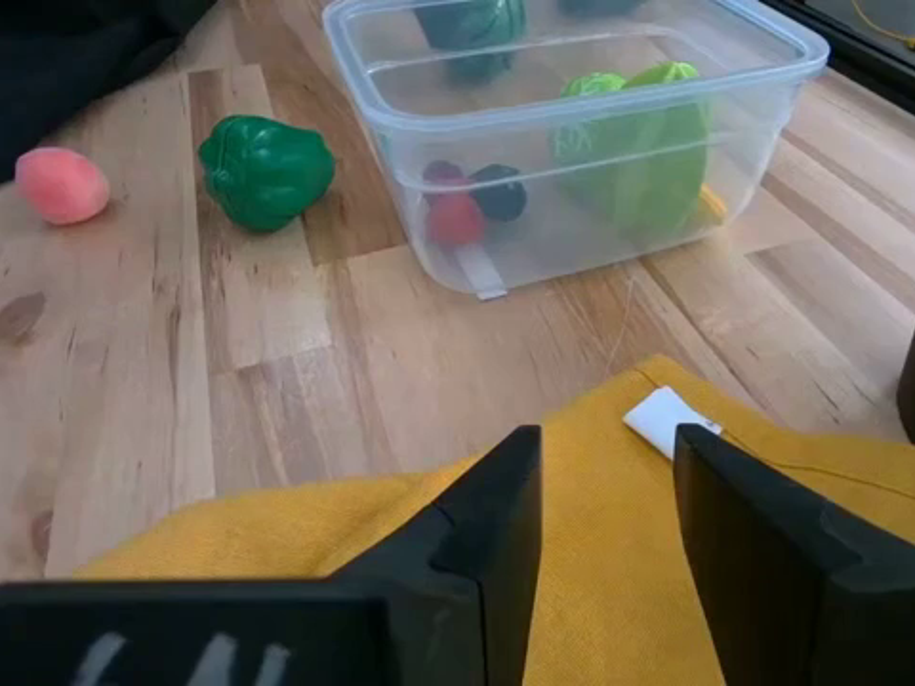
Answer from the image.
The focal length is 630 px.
When handing tools across in bottom-to-top image order, which of the green toy pepper seen at (267, 159) or the small white tag seen at (662, 412) passes over last?
A: the green toy pepper B: the small white tag
A: the green toy pepper

If this picture were projected onto a screen, which side would the small white tag seen at (662, 412) be on for the audience in front: right or left?
A: right B: left
A: right

Which is horizontally closer to the left edge of the image, the green toy pepper seen at (267, 159) or the small white tag seen at (662, 412)?
A: the green toy pepper B: the small white tag
A: the green toy pepper

